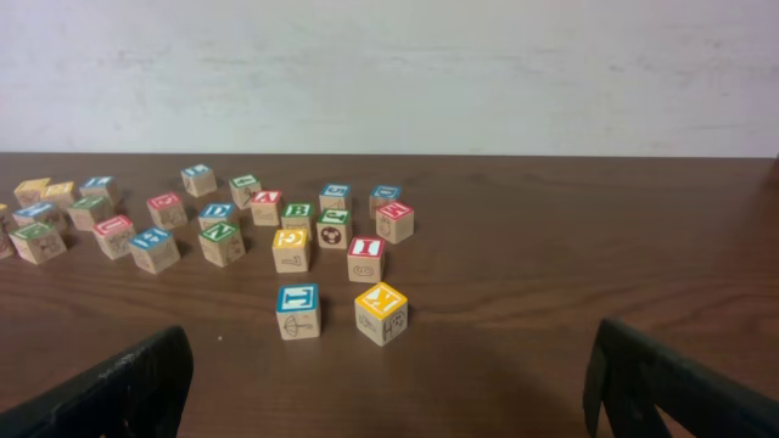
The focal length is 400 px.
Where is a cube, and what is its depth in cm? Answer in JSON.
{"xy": [264, 198], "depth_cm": 44.2}
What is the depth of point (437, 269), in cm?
38.4
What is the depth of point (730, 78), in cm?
53.6
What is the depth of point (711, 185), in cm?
52.4
